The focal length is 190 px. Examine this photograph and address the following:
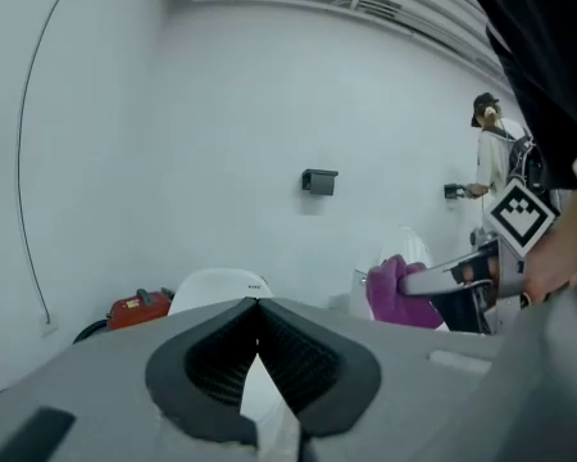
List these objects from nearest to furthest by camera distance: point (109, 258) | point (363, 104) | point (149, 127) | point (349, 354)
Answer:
point (349, 354) < point (109, 258) < point (149, 127) < point (363, 104)

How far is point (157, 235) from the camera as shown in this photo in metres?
0.984

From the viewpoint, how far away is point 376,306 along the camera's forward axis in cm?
24.1

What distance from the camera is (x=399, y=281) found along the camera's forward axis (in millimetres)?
232

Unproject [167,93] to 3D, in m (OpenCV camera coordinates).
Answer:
(-0.745, -0.863, 0.875)

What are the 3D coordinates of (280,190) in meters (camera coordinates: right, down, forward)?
(-0.045, -0.229, 1.079)

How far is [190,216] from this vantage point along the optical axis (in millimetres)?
1009

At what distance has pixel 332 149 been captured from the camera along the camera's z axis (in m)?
1.102

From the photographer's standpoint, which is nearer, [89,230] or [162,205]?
[89,230]

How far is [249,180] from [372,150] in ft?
2.640

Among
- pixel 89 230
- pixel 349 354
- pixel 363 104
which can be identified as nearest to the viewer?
pixel 349 354

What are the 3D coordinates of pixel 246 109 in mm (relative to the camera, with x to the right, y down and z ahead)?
(-231, -717, 985)

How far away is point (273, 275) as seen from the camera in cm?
112.7

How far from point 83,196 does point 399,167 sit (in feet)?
5.841

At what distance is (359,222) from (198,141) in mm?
1089

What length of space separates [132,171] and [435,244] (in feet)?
7.035

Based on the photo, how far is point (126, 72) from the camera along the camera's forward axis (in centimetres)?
60.1

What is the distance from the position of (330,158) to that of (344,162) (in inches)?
3.67

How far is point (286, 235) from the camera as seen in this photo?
3.656 feet

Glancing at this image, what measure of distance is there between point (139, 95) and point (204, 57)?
50.8 centimetres

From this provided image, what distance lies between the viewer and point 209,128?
963 mm

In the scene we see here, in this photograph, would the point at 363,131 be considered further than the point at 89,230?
Yes

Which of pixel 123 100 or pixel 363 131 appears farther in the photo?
pixel 363 131
